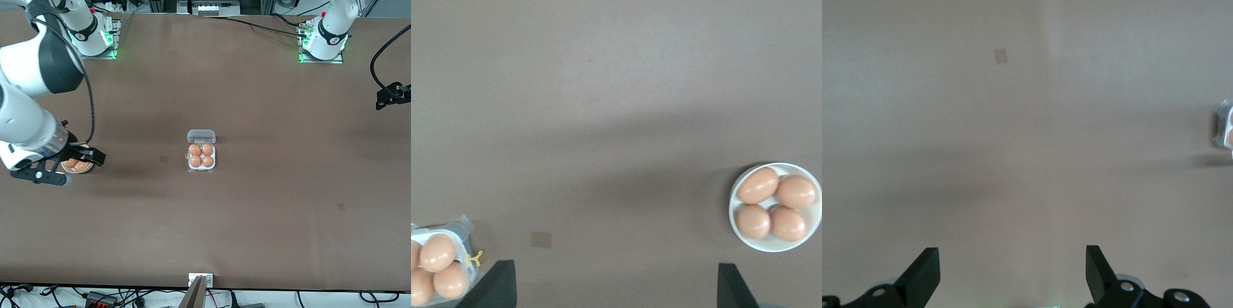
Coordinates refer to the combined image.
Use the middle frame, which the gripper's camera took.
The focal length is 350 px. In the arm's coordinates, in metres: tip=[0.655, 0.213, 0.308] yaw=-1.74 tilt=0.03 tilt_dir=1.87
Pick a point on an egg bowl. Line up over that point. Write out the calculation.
Egg bowl: pixel (776, 207)
Going straight down, the gripper lands at: (638, 158)
Error right in the image ≈ 0.186 m
Error up in the image ≈ -0.065 m
Image right, in the arm's axes = (cos(yaw), sin(yaw)) = (cos(-1.74), sin(-1.74)) = (-0.168, -0.986)
Image up, in the arm's axes = (-sin(yaw), cos(yaw)) = (0.986, -0.168)
Move = error right * image right + error up * image up = 0.186 * (-0.168, -0.986) + (-0.065) * (0.986, -0.168) = (-0.095, -0.172) m
Target = tip + move = (0.655, 0.213) + (-0.095, -0.172) = (0.560, 0.041) m
Distance to move = sqrt((-0.095)^2 + (-0.172)^2) = 0.196 m
Lined up before the move (within 0.02 m)? 0.196 >= 0.02, so no
